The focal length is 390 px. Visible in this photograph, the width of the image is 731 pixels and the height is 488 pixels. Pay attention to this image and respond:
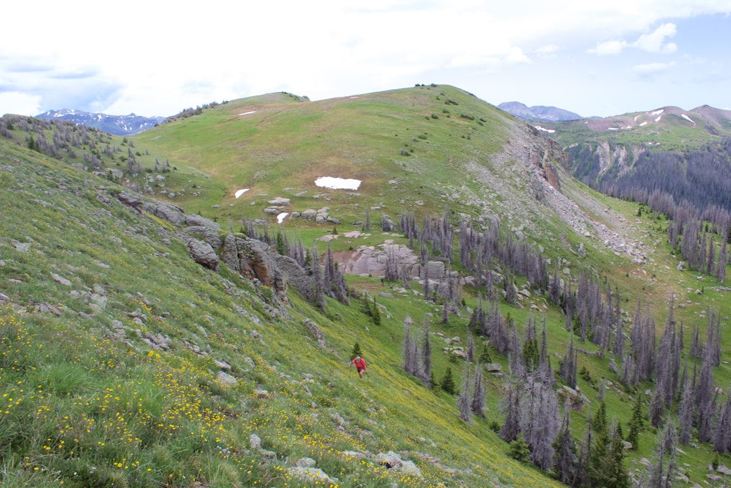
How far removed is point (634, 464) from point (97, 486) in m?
66.4

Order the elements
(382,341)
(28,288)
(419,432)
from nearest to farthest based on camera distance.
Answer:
1. (28,288)
2. (419,432)
3. (382,341)

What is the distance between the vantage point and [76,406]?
693cm

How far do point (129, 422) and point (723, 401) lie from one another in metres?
104

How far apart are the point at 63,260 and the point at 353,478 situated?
52.8ft

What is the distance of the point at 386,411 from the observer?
20.9 metres

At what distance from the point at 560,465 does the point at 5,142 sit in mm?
70326

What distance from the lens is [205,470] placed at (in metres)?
6.86

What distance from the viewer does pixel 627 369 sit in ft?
249

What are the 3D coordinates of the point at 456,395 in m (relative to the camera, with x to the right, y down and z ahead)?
(11.32, 18.82, 48.00)

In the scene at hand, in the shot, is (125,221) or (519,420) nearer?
(125,221)

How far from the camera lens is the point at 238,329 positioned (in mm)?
20891

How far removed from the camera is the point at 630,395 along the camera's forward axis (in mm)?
72938

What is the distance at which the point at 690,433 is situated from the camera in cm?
6519

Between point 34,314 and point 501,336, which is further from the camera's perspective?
point 501,336

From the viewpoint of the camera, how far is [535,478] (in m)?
29.3

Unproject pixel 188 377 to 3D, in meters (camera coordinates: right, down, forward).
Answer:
(-5.16, 3.88, 11.26)

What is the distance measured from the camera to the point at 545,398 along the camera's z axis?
1740 inches

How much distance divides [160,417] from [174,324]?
32.4ft

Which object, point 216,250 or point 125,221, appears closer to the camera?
point 125,221

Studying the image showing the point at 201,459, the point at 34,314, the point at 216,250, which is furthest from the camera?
the point at 216,250

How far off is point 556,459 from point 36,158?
6329 centimetres

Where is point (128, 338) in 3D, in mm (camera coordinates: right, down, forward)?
(-7968, 3171, 12961)
